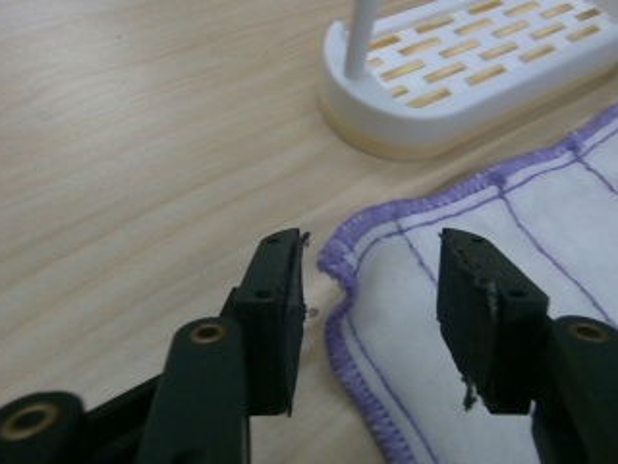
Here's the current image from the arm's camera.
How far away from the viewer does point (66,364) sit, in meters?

About 0.129 m.

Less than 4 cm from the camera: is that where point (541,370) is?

nope

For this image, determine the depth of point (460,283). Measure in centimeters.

Maybe 8.5 cm.

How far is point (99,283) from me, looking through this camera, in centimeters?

It's about 14.1 cm away.

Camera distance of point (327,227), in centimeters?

I'd estimate 15.2 cm.

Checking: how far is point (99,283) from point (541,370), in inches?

About 5.1 in, straight-line.

